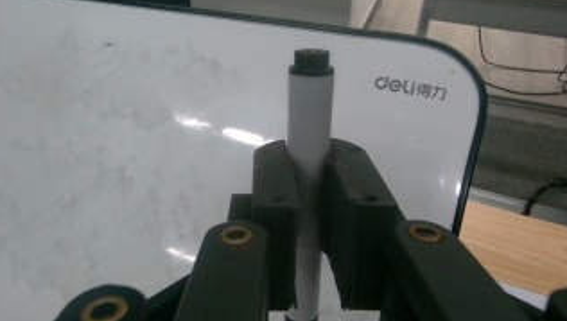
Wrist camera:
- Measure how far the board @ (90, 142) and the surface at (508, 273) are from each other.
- Around 0.341 m.
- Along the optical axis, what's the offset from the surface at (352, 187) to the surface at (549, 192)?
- Around 1.171 m, I think.
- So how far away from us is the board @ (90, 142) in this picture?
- Somewhere near 0.210 m.
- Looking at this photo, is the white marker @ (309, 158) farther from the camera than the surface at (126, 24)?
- no
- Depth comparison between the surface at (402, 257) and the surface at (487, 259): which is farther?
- The surface at (487, 259), by depth.
